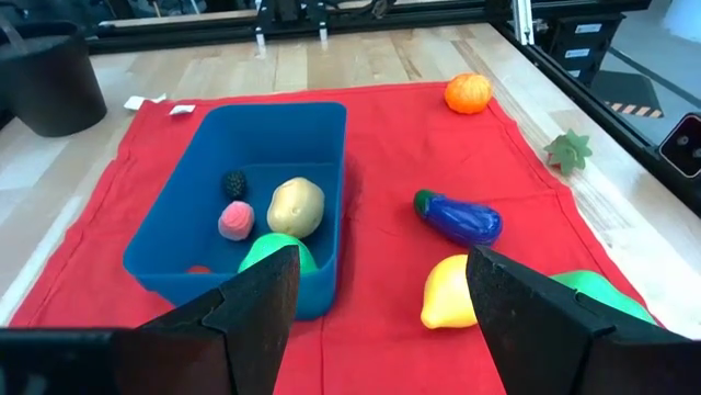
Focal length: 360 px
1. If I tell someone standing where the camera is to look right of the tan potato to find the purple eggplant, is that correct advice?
yes
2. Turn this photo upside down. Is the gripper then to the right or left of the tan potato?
left
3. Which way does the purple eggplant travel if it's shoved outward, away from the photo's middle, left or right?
right
